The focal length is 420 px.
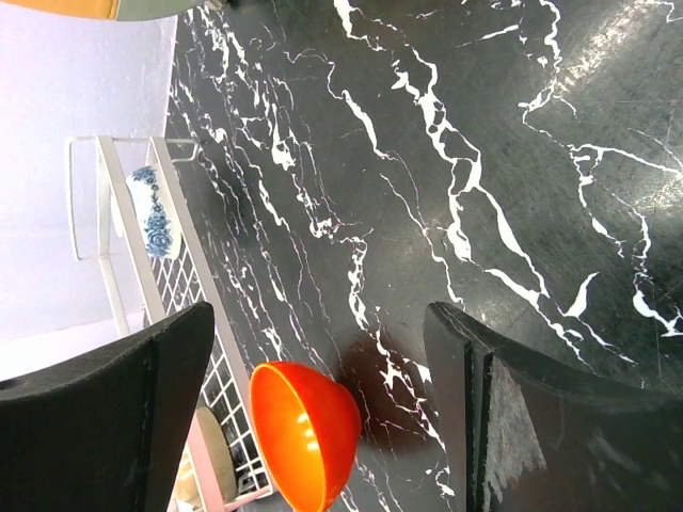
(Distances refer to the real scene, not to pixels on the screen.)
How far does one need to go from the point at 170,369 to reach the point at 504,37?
18.3 cm

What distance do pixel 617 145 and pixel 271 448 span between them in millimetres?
317

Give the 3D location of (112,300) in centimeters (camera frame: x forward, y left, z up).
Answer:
(61.8, 34.0, -6.0)

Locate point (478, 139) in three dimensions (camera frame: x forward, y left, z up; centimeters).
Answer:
(19.8, -6.4, 5.7)

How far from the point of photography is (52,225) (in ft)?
2.34

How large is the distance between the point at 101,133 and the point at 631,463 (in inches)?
27.62

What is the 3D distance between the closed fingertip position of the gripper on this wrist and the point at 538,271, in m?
0.10

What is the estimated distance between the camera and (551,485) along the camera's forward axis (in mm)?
70

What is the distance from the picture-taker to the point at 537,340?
0.624 feet

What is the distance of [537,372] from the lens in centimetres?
8.0

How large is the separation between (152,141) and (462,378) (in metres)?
0.47

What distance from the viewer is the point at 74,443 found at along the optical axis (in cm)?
6.8

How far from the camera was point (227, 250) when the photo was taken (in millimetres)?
492

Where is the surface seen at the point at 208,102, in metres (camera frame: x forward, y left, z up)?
(0.466, 0.149, 0.175)

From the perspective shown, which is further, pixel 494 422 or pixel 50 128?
pixel 50 128

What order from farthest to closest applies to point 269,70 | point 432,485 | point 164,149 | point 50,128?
point 50,128, point 164,149, point 269,70, point 432,485

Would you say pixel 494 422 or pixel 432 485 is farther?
pixel 432 485

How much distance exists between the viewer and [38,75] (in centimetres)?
50.2

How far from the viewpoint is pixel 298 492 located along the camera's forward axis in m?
0.32

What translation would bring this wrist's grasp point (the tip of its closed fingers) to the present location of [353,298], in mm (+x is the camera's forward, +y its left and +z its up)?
(152, -16, -11)

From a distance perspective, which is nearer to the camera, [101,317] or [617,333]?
[617,333]

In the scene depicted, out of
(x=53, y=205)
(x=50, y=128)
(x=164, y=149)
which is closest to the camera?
(x=164, y=149)

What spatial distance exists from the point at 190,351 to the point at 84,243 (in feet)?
2.61

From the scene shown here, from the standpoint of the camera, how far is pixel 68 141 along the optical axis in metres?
0.44

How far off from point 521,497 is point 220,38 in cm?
45.4

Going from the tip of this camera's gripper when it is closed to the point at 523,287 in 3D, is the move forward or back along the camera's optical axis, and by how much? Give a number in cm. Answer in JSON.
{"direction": "forward", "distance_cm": 4.2}

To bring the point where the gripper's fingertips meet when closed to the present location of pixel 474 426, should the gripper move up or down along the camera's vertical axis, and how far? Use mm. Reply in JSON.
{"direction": "down", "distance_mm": 23}
